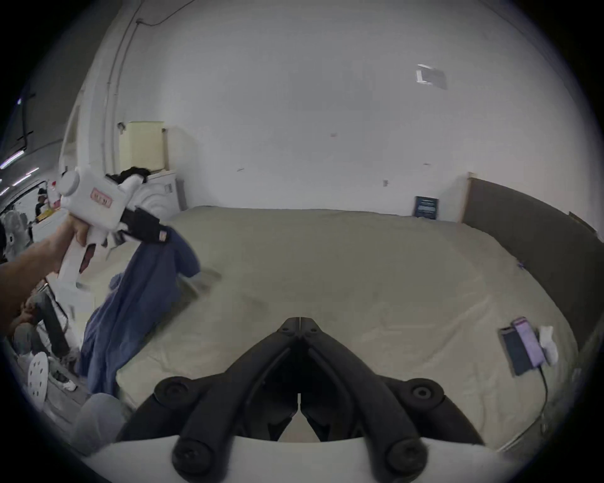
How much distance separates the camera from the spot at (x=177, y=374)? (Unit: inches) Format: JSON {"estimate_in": 8.2}
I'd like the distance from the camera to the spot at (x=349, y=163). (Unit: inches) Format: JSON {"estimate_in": 39.8}
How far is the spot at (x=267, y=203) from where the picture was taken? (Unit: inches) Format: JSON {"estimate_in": 48.6}
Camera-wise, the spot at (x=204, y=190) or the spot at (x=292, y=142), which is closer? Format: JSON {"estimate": "spot at (x=292, y=142)"}
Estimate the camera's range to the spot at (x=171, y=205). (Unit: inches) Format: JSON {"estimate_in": 46.7}
